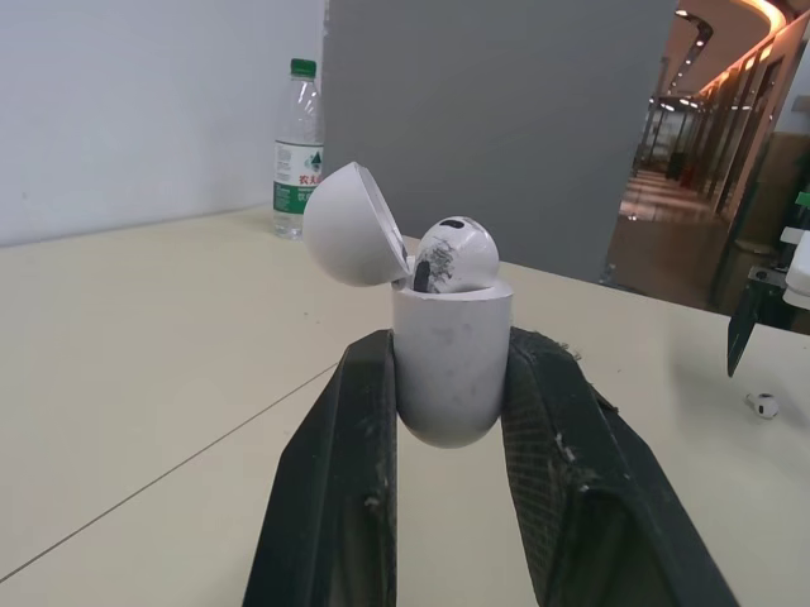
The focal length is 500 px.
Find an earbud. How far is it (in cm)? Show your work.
Position in the image: (457, 253)
Edges: (417, 254), (498, 254)
Size in pixels = 498 - 417 = 81 px
Actual size ≈ 1.3 cm
Depth = focal length * actual size / size in pixels = 500 * 1.3 / 81 = 8.0 cm
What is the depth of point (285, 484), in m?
0.062
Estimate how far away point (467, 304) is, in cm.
7.6
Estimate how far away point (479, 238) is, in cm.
8.1
